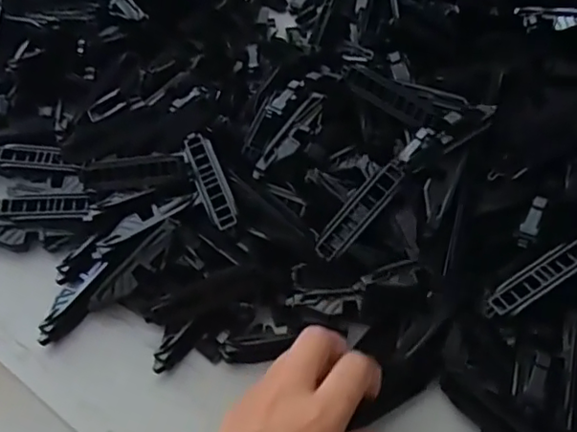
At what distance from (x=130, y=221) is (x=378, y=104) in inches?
7.40

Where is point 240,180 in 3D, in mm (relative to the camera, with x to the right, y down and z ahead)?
(-32, -24, 401)

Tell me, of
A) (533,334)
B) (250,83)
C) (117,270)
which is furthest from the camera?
(250,83)

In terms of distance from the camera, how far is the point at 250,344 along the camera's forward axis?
1.238 ft

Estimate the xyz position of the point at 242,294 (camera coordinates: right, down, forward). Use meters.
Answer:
(-0.030, 0.052, 0.391)

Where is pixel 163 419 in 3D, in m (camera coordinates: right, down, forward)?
(-0.077, 0.125, 0.364)

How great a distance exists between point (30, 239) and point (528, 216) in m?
0.339

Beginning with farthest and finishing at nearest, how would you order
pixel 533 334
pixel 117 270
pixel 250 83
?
pixel 250 83 > pixel 117 270 > pixel 533 334

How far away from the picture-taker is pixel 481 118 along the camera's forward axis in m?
0.390

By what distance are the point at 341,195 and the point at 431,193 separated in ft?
0.193

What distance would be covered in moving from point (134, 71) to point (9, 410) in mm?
711

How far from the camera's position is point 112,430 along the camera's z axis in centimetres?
35.6

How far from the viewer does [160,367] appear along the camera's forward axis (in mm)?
369

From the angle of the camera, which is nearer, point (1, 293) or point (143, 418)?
point (143, 418)

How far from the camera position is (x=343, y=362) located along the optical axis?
31.5cm

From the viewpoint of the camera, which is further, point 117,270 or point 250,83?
point 250,83

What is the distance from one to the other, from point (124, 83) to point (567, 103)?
0.325m

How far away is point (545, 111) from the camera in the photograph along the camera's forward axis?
412 millimetres

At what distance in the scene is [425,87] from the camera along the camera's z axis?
1.426 ft

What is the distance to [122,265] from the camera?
385 mm

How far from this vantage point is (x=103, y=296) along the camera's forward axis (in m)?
0.393

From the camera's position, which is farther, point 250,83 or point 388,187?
point 250,83

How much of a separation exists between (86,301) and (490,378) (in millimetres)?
266
